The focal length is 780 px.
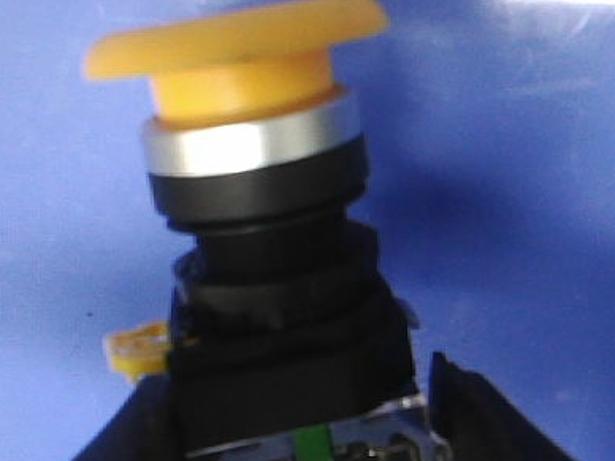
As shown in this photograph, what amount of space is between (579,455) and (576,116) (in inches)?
2.48

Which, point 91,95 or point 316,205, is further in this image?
point 91,95

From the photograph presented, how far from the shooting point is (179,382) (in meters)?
0.103

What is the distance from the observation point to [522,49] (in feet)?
0.390

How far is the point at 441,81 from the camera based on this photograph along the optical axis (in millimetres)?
123

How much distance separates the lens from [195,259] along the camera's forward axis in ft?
0.365

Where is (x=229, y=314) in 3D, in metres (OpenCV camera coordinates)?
(-0.010, 0.011, 0.104)

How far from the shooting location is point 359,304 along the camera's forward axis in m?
0.106

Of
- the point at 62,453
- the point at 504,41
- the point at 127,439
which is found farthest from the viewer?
the point at 62,453

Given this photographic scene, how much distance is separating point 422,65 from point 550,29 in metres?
0.019

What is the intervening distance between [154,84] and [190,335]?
0.111ft

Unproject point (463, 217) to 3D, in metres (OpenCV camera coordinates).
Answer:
(0.026, -0.002, 0.131)

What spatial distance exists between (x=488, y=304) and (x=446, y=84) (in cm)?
3.9

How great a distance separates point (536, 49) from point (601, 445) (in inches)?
2.85

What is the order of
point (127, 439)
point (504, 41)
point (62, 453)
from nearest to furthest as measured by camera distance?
point (127, 439) → point (504, 41) → point (62, 453)

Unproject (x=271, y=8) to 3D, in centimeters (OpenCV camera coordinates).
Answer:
(-0.4, -2.7, 9.7)

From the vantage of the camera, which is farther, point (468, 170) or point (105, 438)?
point (468, 170)

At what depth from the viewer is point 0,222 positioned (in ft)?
0.470

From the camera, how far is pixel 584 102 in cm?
12.0

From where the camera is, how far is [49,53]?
0.131 m

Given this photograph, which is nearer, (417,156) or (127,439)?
(127,439)

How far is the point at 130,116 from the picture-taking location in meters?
0.133

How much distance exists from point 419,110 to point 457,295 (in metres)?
0.033
